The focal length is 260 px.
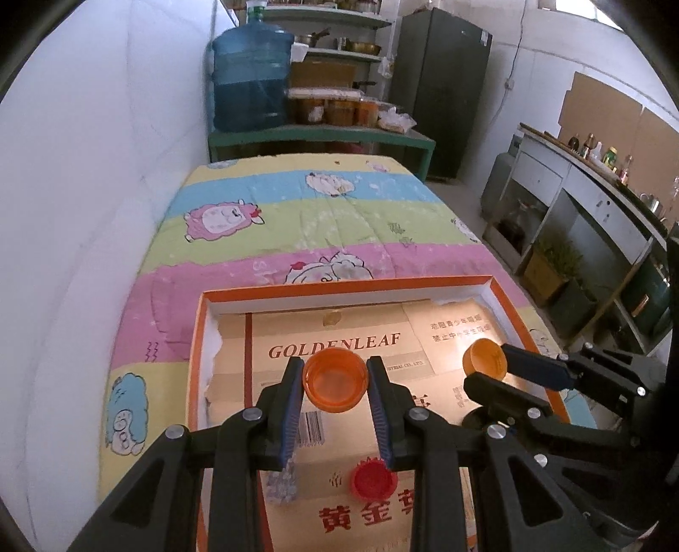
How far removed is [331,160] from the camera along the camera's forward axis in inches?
20.91

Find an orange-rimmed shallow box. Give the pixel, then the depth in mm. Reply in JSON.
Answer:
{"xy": [348, 285], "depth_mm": 230}

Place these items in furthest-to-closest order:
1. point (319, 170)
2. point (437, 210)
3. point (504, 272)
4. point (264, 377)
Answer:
point (319, 170) > point (437, 210) > point (504, 272) > point (264, 377)

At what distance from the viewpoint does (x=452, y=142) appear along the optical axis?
170.1cm

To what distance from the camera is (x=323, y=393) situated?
0.387 ft

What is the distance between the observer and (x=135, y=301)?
0.740 feet

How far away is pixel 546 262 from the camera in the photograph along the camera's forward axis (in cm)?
95.4

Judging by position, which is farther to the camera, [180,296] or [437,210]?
[437,210]

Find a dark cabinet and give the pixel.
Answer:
[441,81]

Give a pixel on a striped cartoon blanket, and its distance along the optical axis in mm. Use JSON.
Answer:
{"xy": [323, 221], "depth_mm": 346}

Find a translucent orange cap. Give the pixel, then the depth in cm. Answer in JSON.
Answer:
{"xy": [335, 381], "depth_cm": 12.0}

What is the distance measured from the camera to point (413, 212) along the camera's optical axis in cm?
40.1

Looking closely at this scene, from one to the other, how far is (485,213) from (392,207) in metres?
1.535

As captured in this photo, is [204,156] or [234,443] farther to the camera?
[204,156]

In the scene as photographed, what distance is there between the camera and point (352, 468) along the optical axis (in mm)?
150

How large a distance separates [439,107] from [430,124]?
163mm

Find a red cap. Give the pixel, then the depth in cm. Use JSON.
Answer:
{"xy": [374, 480], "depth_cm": 13.8}

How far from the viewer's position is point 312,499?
0.437ft

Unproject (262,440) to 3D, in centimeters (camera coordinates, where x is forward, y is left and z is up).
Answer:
(7.1, 2.3, -4.6)

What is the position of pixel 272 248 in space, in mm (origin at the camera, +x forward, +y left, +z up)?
(298, 75, 57)

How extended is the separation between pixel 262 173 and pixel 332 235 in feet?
0.807

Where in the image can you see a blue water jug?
[253, 77]

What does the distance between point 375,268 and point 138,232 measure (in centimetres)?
31.4
